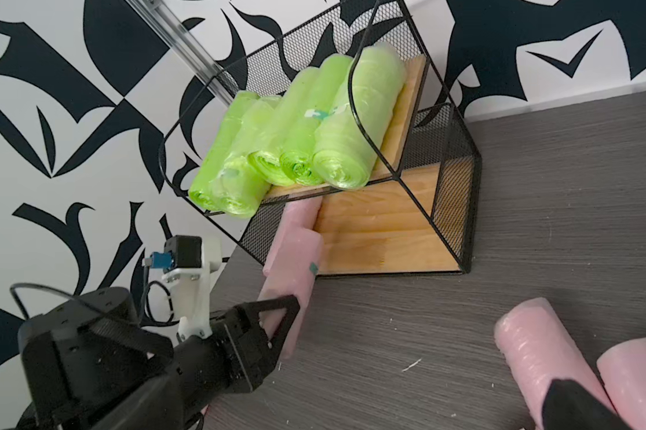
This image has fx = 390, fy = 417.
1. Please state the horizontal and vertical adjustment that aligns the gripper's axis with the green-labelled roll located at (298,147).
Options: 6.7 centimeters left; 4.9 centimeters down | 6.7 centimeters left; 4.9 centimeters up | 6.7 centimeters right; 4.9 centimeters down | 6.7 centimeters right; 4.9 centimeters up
6.7 centimeters left; 4.9 centimeters down
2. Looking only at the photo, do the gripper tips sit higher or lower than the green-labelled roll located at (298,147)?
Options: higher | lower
lower
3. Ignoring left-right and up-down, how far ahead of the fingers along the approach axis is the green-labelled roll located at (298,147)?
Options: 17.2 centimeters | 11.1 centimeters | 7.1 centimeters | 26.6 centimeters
26.6 centimeters
